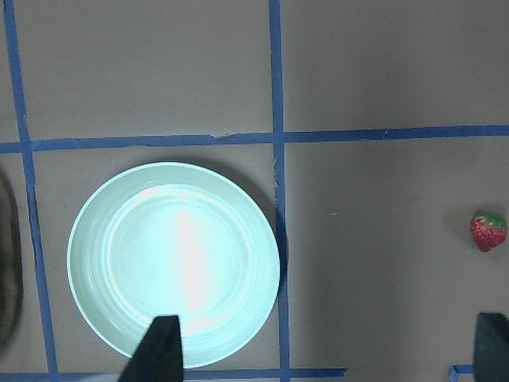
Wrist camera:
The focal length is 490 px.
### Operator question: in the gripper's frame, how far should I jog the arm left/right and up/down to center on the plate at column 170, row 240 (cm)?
The in-plane displacement from the gripper axis to the plate at column 170, row 240 amounts to 13.3 cm to the left and 5.3 cm down.

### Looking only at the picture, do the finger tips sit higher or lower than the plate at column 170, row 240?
In the picture, the finger tips appear lower than the plate at column 170, row 240.

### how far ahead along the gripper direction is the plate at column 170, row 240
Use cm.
The forward offset of the plate at column 170, row 240 from the gripper's fingertips along the gripper's axis is 29.8 cm.

